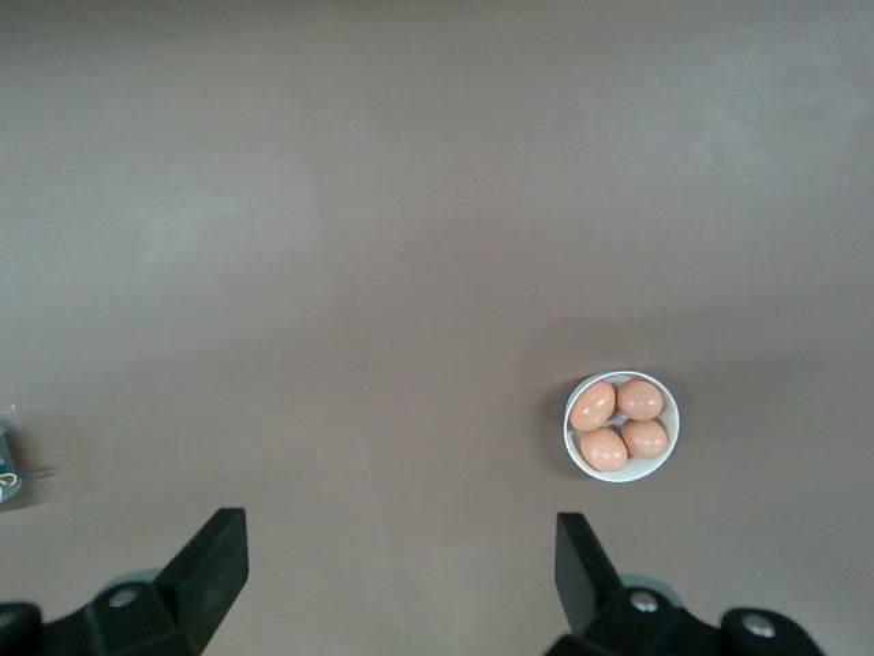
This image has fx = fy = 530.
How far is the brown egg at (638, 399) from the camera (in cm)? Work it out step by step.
Physical size ≈ 4.5 cm
Edges: (617, 399), (663, 399)
Apparent size = 663 − 617 = 46 px
Distance from the camera = focal length × physical size ÷ apparent size = 530 × 4.5 ÷ 46 = 51.8 cm
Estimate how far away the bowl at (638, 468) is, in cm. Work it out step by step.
Physical size ≈ 11.6 cm
Edges: (622, 371), (622, 481)
Apparent size = 481 − 371 = 110 px
Distance from the camera = focal length × physical size ÷ apparent size = 530 × 11.6 ÷ 110 = 55.9 cm
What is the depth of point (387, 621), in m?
0.625
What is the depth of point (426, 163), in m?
0.541
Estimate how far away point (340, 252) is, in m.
0.555
